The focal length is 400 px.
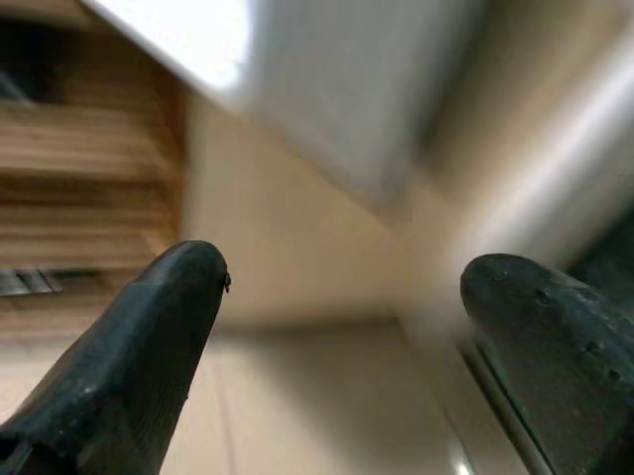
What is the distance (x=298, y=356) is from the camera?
851mm

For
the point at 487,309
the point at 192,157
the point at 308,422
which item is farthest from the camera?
the point at 308,422

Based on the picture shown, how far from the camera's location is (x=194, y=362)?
8.5 cm

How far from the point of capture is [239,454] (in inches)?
28.46

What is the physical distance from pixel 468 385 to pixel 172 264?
95.4cm

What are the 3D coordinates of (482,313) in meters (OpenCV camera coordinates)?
(0.038, 0.019, 0.092)

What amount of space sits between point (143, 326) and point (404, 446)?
0.871 m

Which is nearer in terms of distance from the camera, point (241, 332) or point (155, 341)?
point (155, 341)

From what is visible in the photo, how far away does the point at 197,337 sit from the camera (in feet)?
0.277

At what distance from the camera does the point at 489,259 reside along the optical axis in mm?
91

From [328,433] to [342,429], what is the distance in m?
0.030

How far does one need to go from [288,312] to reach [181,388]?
0.844 meters

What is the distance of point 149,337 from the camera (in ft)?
0.207

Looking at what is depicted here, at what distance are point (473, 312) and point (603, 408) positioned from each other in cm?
3.8

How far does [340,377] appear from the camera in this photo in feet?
2.776

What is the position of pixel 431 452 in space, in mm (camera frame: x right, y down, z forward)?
(230, 443, 801)

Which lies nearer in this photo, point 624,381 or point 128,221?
point 624,381

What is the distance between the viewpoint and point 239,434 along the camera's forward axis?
0.744 m

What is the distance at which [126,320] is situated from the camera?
0.064m

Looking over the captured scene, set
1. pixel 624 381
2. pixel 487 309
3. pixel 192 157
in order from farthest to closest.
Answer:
1. pixel 192 157
2. pixel 487 309
3. pixel 624 381

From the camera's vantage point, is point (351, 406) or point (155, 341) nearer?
point (155, 341)

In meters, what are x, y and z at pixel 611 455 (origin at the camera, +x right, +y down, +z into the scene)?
(0.044, 0.034, 0.061)

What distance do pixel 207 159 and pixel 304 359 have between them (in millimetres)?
490
